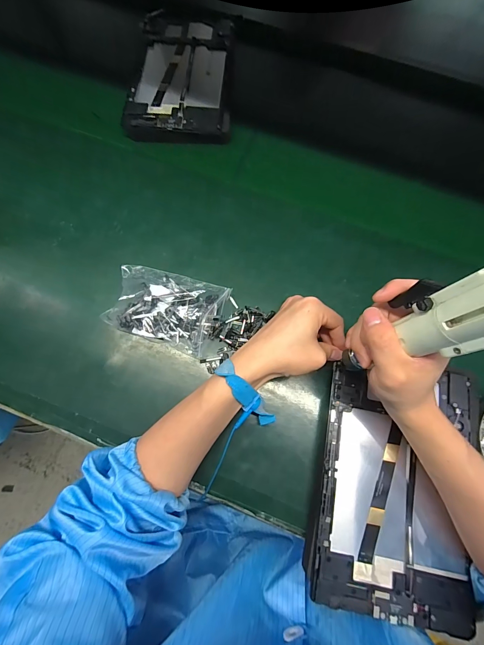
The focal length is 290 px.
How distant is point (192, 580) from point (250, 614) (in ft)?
0.320

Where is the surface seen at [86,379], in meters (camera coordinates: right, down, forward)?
(-0.188, 0.068, 0.355)

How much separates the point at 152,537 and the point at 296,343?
0.221 metres

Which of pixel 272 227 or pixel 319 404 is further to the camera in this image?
pixel 272 227

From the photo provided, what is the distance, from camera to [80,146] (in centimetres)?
45.0

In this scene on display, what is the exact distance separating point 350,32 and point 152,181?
0.885 meters

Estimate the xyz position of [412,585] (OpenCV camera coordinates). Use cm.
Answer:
(16.1, 24.9, 27.9)

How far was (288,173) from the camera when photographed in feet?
1.431

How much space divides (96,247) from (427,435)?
439 millimetres

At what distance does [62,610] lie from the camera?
208 mm

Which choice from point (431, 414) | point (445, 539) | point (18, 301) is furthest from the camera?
point (18, 301)

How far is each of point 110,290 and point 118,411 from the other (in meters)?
0.156

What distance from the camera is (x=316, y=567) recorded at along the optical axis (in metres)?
0.283

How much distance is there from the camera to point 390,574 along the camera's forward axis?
281 millimetres

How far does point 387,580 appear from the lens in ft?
0.918

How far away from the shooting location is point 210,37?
0.494 metres

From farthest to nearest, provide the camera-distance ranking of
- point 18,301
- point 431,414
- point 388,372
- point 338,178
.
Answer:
1. point 338,178
2. point 18,301
3. point 431,414
4. point 388,372

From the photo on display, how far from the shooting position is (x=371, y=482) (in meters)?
0.306

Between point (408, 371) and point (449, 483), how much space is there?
0.121 m

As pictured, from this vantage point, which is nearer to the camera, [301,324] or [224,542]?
[301,324]

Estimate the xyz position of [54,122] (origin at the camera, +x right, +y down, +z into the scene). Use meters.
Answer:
(-0.297, -0.317, 0.465)

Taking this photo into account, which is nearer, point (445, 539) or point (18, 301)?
point (445, 539)

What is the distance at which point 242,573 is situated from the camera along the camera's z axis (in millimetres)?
297
